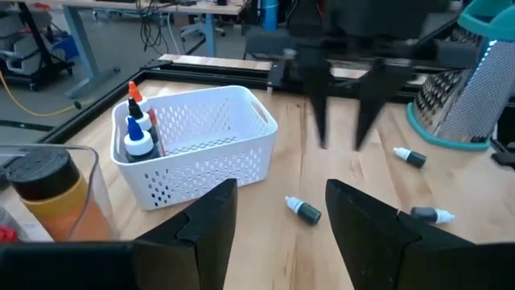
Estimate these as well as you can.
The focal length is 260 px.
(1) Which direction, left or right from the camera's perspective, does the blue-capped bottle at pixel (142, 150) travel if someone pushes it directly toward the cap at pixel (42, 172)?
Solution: Left.
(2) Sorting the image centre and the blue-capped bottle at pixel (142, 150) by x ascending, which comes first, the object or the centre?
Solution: The object.
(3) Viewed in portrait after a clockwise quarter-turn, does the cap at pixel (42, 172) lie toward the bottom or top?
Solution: Top.
